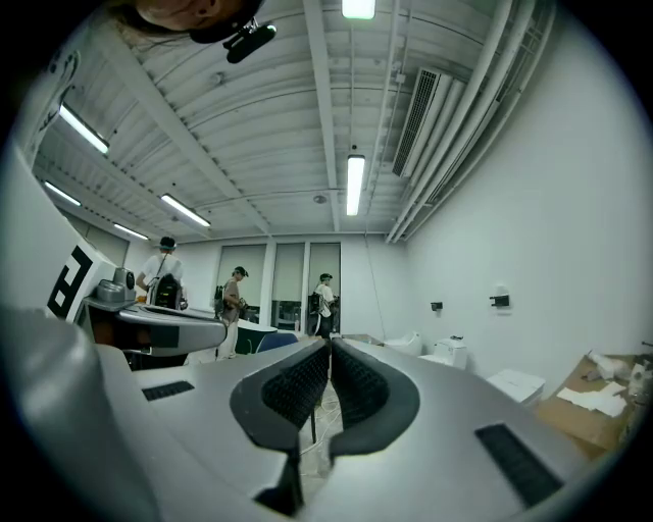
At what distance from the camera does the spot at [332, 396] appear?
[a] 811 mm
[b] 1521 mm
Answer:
[b]
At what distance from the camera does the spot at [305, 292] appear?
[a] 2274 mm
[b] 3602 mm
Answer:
[b]
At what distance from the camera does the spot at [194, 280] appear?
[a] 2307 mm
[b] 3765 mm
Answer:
[b]
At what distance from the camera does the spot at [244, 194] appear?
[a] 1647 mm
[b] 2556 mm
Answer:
[b]
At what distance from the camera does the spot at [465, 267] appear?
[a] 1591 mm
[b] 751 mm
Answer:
[a]
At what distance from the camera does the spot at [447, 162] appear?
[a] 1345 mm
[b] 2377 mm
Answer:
[a]
